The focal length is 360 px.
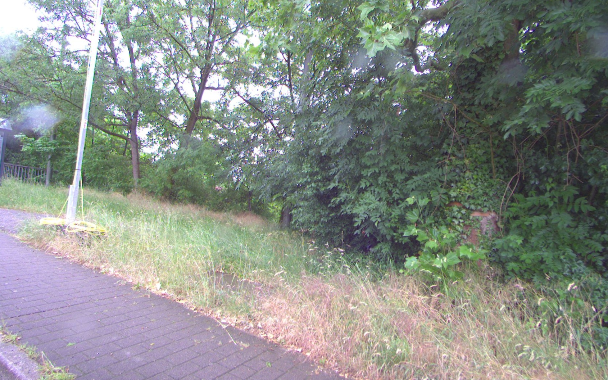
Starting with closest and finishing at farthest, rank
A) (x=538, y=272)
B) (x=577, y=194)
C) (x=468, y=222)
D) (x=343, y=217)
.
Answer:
(x=577, y=194) < (x=538, y=272) < (x=468, y=222) < (x=343, y=217)

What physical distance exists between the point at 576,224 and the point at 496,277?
929 millimetres

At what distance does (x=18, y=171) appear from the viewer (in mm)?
19784

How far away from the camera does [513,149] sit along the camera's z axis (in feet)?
13.5

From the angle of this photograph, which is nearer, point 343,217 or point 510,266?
point 510,266

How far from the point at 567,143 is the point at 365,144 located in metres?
2.19

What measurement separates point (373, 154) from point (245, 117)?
9.03 metres

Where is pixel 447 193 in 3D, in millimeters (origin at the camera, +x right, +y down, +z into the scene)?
(1661, 37, 4132)

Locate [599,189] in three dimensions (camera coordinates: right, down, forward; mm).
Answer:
(2937, -6, 3543)

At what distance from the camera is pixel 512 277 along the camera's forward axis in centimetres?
392

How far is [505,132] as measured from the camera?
341 cm

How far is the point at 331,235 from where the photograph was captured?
6255mm

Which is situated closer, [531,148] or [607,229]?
[607,229]

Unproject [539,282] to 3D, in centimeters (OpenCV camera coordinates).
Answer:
(242, 92, 363)

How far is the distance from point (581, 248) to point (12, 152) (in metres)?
24.8

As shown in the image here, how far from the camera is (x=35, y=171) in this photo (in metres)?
20.6

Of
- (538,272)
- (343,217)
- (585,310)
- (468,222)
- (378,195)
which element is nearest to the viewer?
(585,310)

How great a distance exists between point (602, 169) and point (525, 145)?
933mm

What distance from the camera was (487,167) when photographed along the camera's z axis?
13.6ft

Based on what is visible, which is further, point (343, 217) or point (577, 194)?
point (343, 217)

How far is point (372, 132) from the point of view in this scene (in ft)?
15.1

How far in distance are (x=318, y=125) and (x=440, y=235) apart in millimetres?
2343

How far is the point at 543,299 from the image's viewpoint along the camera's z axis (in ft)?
11.4
